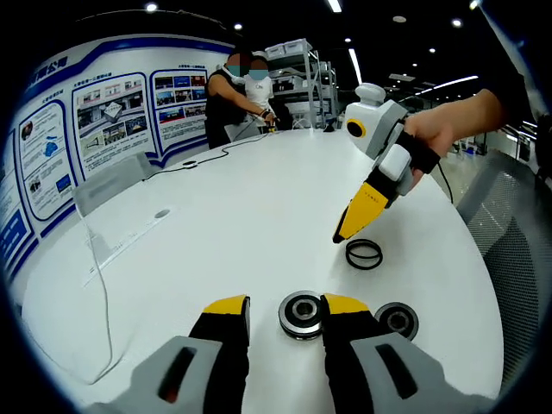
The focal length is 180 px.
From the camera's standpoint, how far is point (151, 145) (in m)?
1.569

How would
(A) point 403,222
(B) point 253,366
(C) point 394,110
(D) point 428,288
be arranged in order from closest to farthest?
(B) point 253,366 < (D) point 428,288 < (C) point 394,110 < (A) point 403,222

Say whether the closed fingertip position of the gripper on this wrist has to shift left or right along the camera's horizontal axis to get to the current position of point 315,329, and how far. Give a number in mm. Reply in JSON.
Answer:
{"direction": "right", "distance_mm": 21}

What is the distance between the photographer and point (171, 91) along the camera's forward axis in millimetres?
1548

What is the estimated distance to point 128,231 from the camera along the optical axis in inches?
11.68

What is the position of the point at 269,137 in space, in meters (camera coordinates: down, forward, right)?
(-0.517, 1.199, -0.089)

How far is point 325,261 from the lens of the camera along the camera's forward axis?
197 mm

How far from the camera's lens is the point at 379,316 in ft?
0.359

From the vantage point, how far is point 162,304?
153 millimetres

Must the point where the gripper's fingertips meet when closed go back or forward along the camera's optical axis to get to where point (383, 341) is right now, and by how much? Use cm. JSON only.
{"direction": "back", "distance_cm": 6.4}

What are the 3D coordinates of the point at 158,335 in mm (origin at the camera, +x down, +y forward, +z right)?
(123, 118, -123)

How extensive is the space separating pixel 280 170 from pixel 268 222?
0.849 ft

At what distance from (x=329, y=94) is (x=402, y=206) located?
341.9 centimetres

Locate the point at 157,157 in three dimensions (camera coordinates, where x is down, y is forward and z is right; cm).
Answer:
(-63.2, 169.3, -144.7)

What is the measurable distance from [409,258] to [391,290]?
0.186 ft

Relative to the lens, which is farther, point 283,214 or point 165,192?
point 165,192

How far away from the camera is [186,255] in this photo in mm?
226

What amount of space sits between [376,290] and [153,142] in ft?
7.502

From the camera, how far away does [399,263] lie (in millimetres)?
173

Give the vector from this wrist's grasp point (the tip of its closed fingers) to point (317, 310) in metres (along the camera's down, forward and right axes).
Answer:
(0.017, 0.010, 0.024)

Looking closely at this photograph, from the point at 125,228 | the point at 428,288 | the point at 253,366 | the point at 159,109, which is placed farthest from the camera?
the point at 159,109

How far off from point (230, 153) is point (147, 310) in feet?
2.626

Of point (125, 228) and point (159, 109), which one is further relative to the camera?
point (159, 109)

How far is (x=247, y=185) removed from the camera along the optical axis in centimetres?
43.0

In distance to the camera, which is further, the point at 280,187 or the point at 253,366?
the point at 280,187

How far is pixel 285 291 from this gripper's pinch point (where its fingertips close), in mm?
56

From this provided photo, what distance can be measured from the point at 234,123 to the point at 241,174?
1048 millimetres
